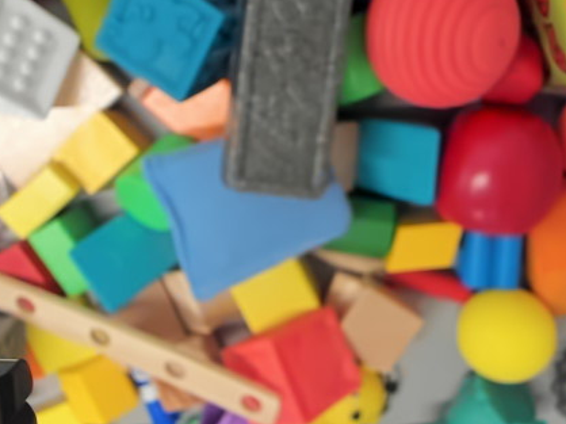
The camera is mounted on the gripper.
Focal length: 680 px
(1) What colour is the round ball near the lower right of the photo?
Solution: Yellow
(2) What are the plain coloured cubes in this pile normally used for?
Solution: They are normally used by children for stacking and building.
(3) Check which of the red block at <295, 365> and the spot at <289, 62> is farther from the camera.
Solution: red block
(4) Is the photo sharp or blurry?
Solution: The photo is somewhat soft and blurry, with little fine detail on most objects.
